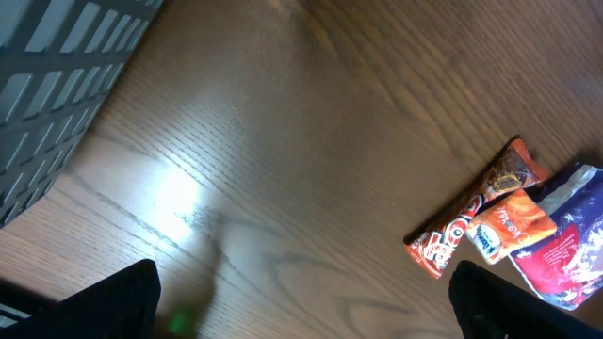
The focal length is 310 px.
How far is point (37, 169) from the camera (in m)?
0.197
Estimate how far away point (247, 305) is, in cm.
36.4
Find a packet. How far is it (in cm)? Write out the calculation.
Location: (513, 224)
Opposite edges: (477, 248), (540, 208)
Size in pixels = √((540 − 477)² + (248 − 208)²) = 75 px
True size ≈ 7.4 cm
Depth = focal length × true size ÷ size in pixels = 310 × 7.4 ÷ 75 = 30.6 cm
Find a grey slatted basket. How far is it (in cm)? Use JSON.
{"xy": [70, 39], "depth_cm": 13.6}
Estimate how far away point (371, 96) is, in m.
0.308
